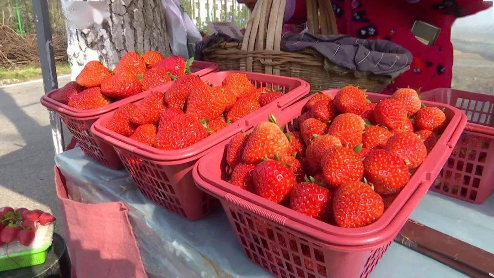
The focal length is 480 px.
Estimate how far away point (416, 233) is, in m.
0.507
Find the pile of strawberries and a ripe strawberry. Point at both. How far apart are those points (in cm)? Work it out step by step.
Pile of strawberries: at (339, 155), depth ≈ 45.3 cm
Ripe strawberry: at (180, 133), depth ≈ 53.3 cm
Gap across the image ≈ 16.3 cm
Depth gap = 53.3 − 45.3 = 8.0 cm
Straight-line distance = √(gap across the image² + depth gap²) = √(16.3² + 8.0²) = 18.2 cm
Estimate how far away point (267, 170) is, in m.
0.450
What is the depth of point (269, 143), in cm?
49.3
